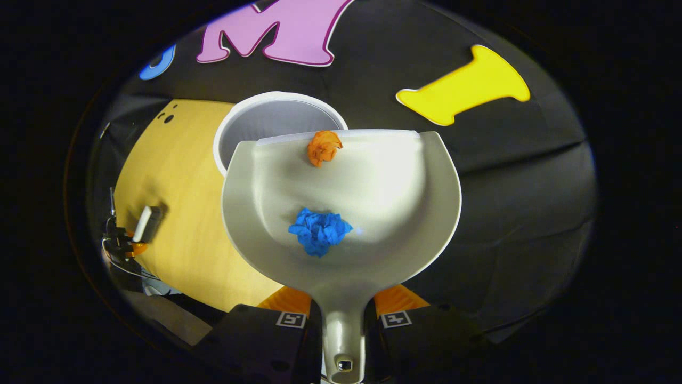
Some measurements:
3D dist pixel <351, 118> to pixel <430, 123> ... 7.9in
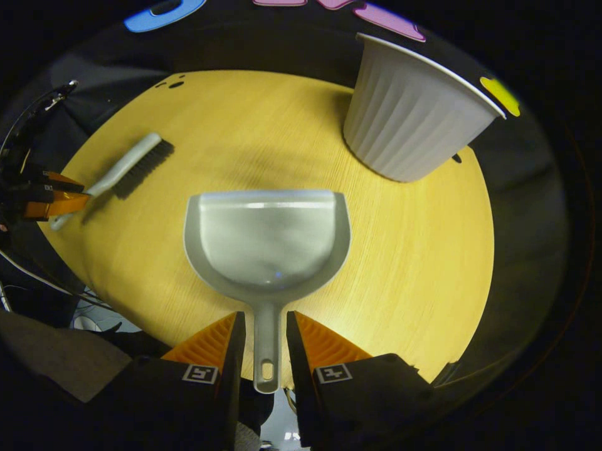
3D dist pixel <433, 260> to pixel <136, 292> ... 16.9in
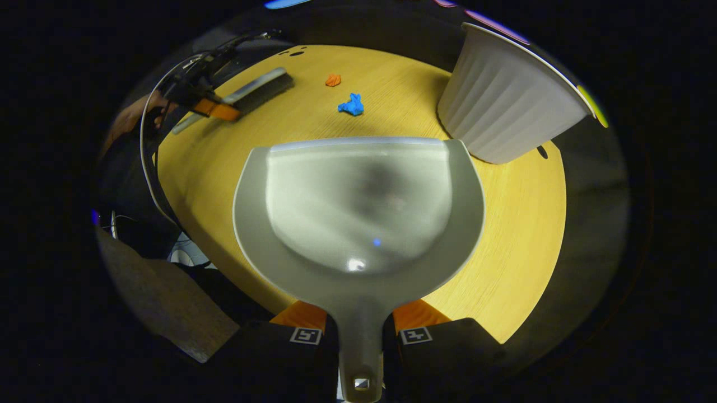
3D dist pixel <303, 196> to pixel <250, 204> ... 2.0in
